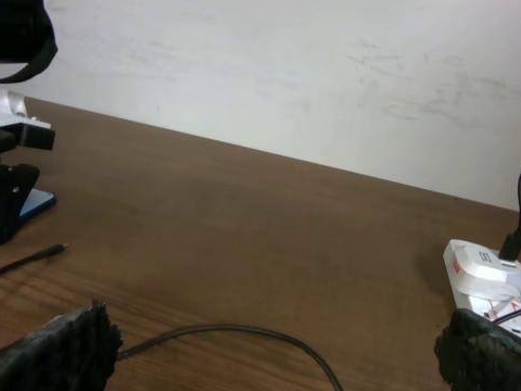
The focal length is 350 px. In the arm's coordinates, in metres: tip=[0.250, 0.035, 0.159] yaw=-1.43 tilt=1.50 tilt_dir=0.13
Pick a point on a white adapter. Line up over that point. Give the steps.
White adapter: pixel (491, 280)
Spot straight below the gripper: below the picture
Offset right in the picture: about 0.218 m
Offset up in the picture: about 0.185 m
Picture right, in the arm's axes = (cos(yaw), sin(yaw)) = (cos(-1.43), sin(-1.43)) = (0.140, -0.990)
Picture up, in the arm's axes = (-sin(yaw), cos(yaw)) = (0.990, 0.140)
Move = offset right * picture right + offset up * picture up = 0.218 * (0.140, -0.990) + 0.185 * (0.990, 0.140) = (0.214, -0.190) m
New position = tip + move = (0.250, 0.035) + (0.214, -0.190) = (0.464, -0.155) m
Length of the move = sqrt(0.214^2 + (-0.190)^2) = 0.286 m
Lined up already (within 0.02 m)? 0.286 >= 0.02, so no
